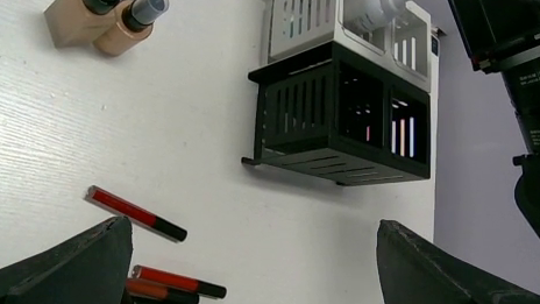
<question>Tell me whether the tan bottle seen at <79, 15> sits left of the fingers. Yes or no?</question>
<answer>Yes</answer>
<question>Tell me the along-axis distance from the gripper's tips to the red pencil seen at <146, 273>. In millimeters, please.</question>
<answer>Approx. 117 millimeters</answer>
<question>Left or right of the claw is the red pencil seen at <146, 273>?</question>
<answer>Left</answer>
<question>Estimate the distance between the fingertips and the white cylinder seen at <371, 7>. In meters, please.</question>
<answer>Approx. 0.388 meters</answer>
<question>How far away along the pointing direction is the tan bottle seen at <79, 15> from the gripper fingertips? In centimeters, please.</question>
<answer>Approx. 23.3 centimeters</answer>
